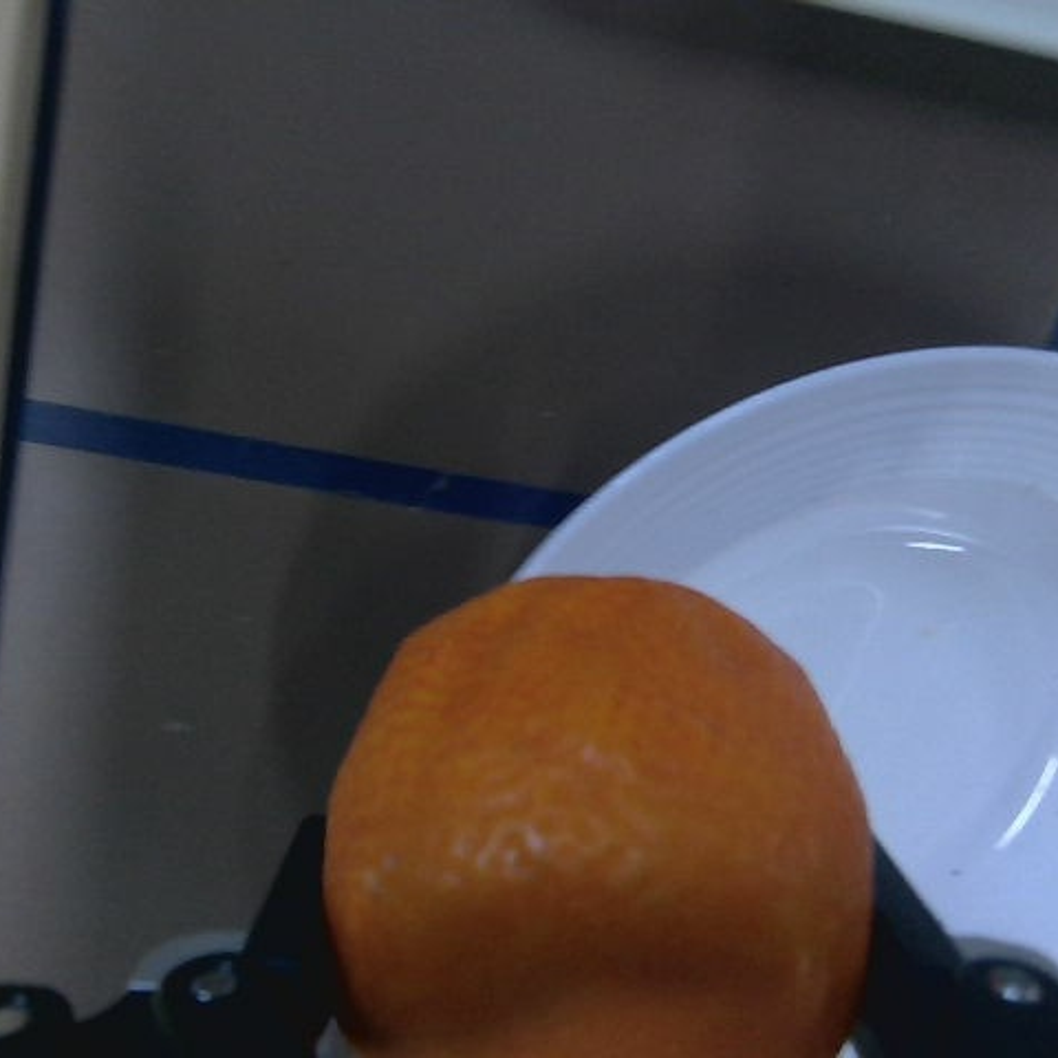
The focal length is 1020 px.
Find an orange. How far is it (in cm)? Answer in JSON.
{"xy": [598, 832], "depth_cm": 11.8}
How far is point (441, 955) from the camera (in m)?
0.12
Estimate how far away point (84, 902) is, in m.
0.28
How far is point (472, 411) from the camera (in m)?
0.24
